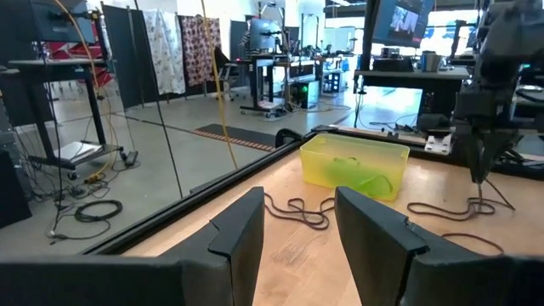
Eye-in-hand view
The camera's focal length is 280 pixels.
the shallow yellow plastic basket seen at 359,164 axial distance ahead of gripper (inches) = 13.2
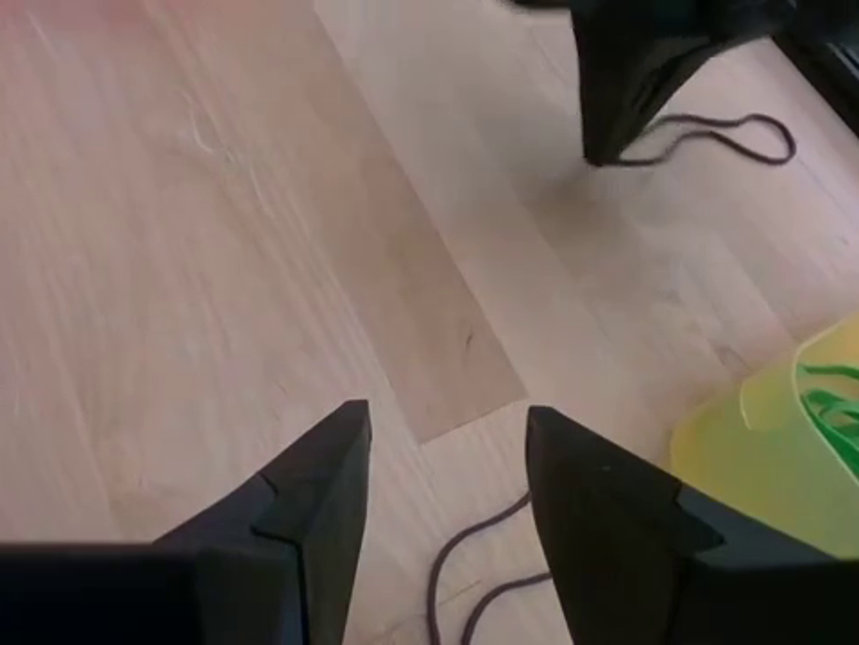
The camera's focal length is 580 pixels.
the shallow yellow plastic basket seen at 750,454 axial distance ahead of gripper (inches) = 2.3
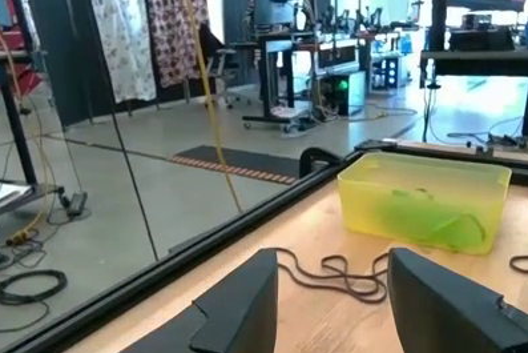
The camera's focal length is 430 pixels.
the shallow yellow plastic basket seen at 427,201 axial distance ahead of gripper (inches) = 13.4
